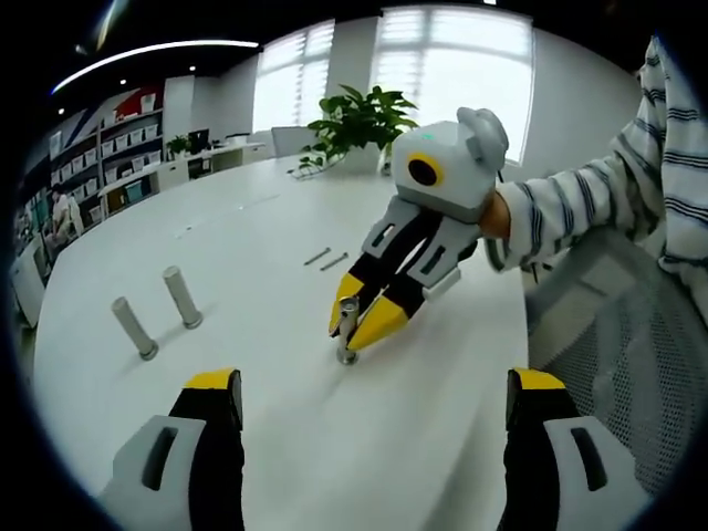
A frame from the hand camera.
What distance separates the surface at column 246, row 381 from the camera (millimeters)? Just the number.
157
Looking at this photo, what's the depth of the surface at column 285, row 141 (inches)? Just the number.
47.6
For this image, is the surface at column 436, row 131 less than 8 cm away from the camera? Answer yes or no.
no
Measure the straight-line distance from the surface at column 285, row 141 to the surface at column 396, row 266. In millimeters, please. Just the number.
1395
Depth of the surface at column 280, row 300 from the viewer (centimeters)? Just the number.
24.2
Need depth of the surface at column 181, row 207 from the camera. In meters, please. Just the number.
0.471
